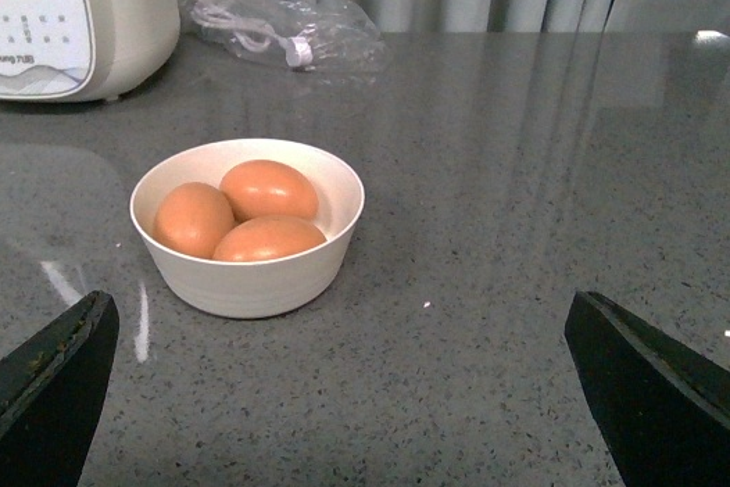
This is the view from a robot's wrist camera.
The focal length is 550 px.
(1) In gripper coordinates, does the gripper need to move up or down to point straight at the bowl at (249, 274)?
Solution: down
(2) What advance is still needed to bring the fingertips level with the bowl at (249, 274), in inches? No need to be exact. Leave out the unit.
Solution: 4
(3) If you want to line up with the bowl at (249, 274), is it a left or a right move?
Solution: left
